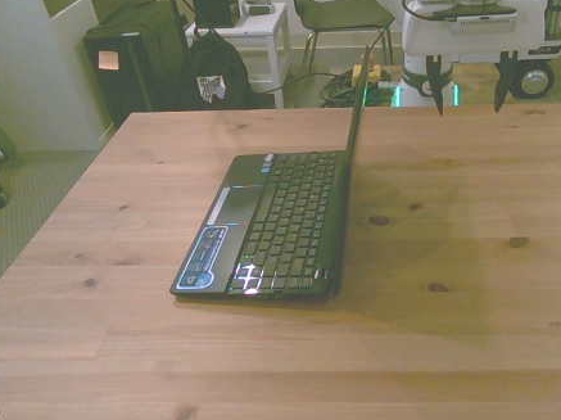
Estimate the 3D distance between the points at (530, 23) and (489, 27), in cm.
5.6
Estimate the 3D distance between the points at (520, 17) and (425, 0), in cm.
13.6
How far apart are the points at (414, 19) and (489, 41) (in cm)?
11.2
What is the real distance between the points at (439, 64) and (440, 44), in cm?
3.3
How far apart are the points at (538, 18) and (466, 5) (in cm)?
10.3
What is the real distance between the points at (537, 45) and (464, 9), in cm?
12.0
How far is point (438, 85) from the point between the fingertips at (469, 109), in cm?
6.9
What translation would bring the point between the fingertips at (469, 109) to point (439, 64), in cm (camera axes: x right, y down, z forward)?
-5.2, -6.1, -4.4
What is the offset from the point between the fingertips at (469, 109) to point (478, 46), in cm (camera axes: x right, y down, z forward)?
-0.2, -8.3, -6.5
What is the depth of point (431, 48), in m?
0.705
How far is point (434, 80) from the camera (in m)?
0.735
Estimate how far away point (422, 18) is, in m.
0.686
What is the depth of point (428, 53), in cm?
70.9
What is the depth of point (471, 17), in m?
0.688
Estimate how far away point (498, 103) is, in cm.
75.1
